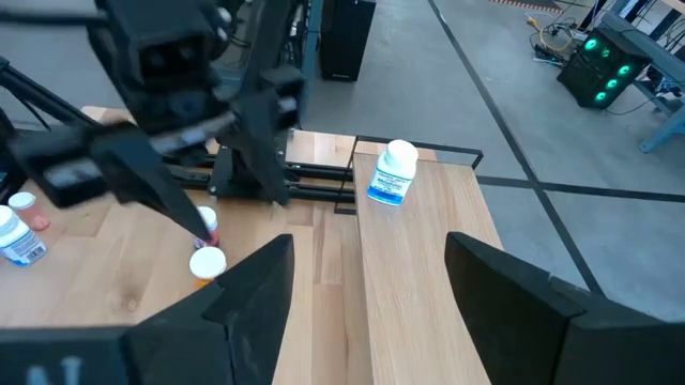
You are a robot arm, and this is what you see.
Which side should I shove the orange bottle at pixel (207,262) from, left or right, so it slides out of the frame across the closer side edge?
(A) right
(B) left
Answer:
(A)
Seen from the camera, to align the gripper with the blue label at pixel (395,170), should I move the blue label at pixel (395,170) right or left?
(A) left
(B) right
Answer:
(A)
Counting pixel rows from the top of the image, which of the blue label at pixel (395,170) or the orange bottle at pixel (207,262) has the lower row index?
(A) the blue label
(B) the orange bottle
Answer:
(A)
Rotate this image 180 degrees: would the blue label at pixel (395,170) then appear lower than the orange bottle at pixel (207,262)?
(A) no
(B) yes
Answer:
(B)
If the column index for the orange bottle at pixel (207,262) were accidentally copied from the blue label at pixel (395,170), would it be too small or too large, with columns numbered left to right?
(A) too large
(B) too small
Answer:
(A)
